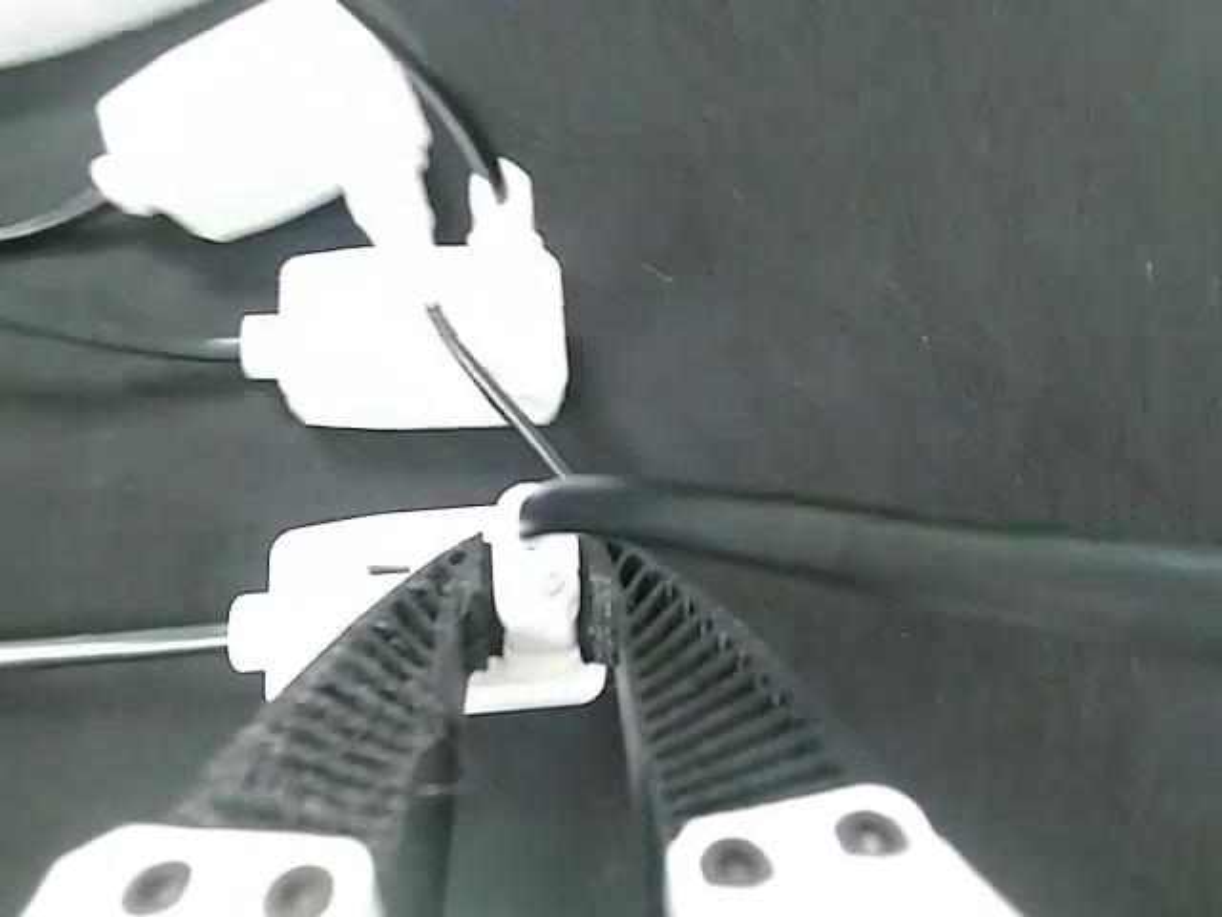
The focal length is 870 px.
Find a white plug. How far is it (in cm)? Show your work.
Position in the image: (354, 352)
Endpoints: (280, 307), (562, 289)
Size in the image = √((562 - 280)² + (307 - 289)²) = 283 px
Physical size ≈ 5.0 cm
Distance = focal length × physical size / size in the image = 870 × 5.0 / 283 = 15.4 cm
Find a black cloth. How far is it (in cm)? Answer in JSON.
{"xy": [888, 249], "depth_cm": 18.9}
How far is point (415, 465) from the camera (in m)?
0.164
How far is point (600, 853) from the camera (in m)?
0.153
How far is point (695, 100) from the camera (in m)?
0.192
